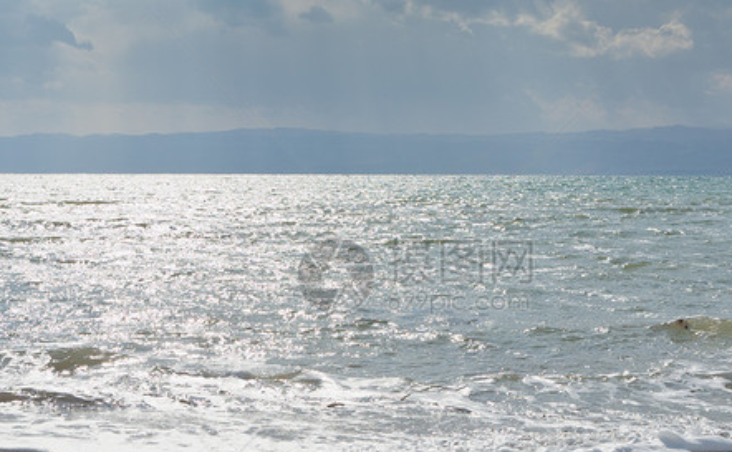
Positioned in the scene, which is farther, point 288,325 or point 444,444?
point 288,325

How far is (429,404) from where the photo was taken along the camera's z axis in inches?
349

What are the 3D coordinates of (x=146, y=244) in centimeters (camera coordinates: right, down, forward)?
(-599, 52, 2783)

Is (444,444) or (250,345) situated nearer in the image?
(444,444)

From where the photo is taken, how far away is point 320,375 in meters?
10.3

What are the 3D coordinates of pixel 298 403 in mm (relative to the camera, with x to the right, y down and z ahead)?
(-612, 1626, 9159)

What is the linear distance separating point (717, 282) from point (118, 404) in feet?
37.3

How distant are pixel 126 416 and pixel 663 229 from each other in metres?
23.3

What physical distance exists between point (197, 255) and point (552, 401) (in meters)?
16.3

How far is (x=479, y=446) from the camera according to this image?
7451 mm

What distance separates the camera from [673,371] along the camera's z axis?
10.00m

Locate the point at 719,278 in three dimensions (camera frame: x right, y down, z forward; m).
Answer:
(6.23, 0.93, 17.37)

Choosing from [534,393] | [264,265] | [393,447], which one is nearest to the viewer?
[393,447]

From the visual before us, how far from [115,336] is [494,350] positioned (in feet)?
15.4

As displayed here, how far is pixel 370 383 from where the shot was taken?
9.83m

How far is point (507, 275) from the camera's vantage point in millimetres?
18711

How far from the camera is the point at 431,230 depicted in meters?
33.0

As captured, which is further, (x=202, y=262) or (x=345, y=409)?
(x=202, y=262)

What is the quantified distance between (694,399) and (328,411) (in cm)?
328

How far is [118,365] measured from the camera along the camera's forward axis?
10.8 meters

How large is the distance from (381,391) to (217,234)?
23.0 m

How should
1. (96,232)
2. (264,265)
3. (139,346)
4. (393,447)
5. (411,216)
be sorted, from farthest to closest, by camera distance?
(411,216) > (96,232) > (264,265) > (139,346) > (393,447)

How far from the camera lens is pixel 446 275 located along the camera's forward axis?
63.1ft
